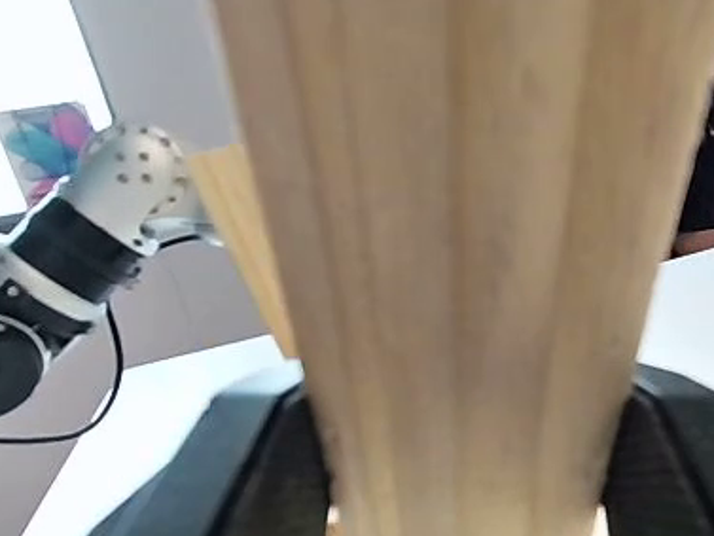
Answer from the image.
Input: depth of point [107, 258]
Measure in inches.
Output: 15.2 inches, roughly.
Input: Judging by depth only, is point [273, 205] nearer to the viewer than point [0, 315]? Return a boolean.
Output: true
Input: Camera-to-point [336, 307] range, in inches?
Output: Point [336, 307] sits about 2.6 inches away.
